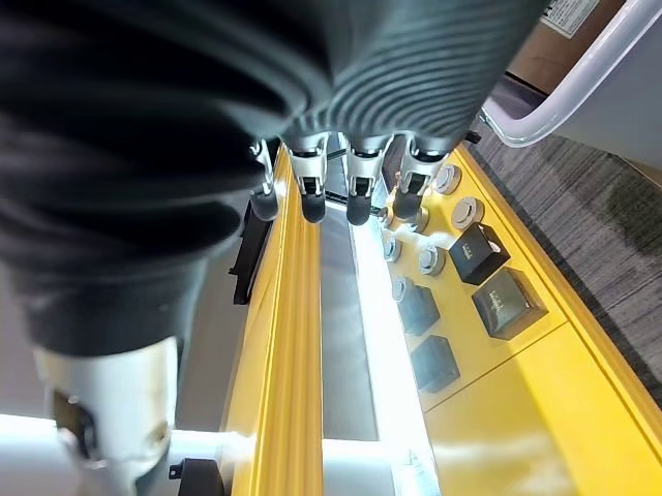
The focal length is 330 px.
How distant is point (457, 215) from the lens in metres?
0.789

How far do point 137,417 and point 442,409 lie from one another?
2.596 ft

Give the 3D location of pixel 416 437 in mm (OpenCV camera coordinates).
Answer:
(248, 424, 786)

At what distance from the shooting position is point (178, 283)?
6.6 centimetres

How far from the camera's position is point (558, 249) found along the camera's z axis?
74.0 centimetres

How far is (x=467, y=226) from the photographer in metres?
0.747

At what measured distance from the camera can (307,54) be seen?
2.38 inches

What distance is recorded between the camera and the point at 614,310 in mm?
611

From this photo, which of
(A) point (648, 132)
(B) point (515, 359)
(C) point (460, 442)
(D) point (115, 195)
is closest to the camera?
(D) point (115, 195)

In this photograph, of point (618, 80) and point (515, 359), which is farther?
point (515, 359)

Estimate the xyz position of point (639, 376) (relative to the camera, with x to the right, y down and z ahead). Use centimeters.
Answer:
(56.3, 19.7, 54.9)

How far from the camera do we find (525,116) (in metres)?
0.379

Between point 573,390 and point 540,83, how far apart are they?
0.446m

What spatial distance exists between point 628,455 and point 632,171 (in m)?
0.527

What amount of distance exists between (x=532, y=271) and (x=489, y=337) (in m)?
0.152

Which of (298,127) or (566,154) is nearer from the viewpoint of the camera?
(298,127)

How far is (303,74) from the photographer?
6.4cm

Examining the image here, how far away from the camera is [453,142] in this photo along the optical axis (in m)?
0.109

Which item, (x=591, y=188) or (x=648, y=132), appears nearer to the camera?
(x=648, y=132)

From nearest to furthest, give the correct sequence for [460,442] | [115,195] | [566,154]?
1. [115,195]
2. [460,442]
3. [566,154]

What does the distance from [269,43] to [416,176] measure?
0.327 ft

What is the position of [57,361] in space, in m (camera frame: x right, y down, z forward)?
(-0.048, 0.018, 0.061)

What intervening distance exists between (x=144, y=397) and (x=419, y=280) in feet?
2.892
